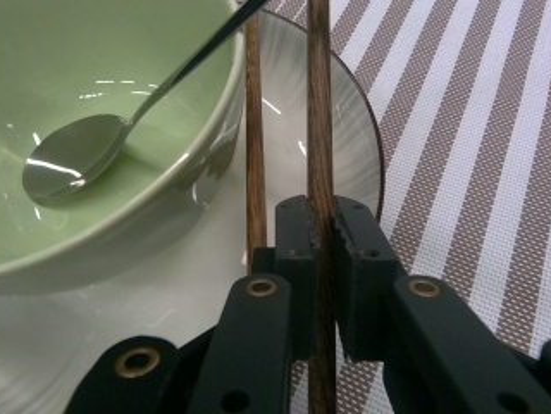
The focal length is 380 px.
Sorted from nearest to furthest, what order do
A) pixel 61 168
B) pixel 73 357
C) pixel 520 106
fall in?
pixel 73 357 < pixel 61 168 < pixel 520 106

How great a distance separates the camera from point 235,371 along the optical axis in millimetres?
51

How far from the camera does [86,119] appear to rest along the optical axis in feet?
0.499

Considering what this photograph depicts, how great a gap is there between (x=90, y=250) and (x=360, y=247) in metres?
0.057

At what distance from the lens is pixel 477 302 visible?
13.5cm

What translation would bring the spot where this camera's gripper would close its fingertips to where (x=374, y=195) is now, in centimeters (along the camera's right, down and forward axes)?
(1.9, -1.0, 0.5)

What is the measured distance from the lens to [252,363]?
5.2 centimetres

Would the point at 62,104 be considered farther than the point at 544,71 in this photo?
No

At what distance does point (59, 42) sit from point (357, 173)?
0.414 ft

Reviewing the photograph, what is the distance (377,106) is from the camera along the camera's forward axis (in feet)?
0.587

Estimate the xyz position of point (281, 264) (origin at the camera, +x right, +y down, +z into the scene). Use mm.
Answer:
(1, 12, 75)

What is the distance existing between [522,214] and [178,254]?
139mm

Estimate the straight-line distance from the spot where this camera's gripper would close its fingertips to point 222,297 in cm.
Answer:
4.7

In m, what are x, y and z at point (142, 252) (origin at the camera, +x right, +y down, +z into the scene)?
(-0.035, 0.012, 0.100)

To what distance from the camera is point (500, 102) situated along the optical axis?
175 millimetres

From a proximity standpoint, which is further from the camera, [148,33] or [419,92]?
[419,92]

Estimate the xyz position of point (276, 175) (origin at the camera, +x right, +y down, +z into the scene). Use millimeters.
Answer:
(0, -13, 156)

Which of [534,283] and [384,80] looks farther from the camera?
[384,80]

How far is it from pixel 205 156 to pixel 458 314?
2.44 inches

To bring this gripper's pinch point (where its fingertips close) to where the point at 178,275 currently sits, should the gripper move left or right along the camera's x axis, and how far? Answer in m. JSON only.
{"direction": "left", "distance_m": 0.048}

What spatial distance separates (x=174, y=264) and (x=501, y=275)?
0.407ft

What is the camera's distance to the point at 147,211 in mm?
82

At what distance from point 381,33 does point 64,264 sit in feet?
0.624

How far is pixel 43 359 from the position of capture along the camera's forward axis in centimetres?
12.5

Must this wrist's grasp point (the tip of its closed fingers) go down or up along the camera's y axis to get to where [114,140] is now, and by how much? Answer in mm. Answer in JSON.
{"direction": "up", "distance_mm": 30}

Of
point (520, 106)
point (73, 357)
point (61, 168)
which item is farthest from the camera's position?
point (520, 106)

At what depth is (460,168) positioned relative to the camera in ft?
0.526
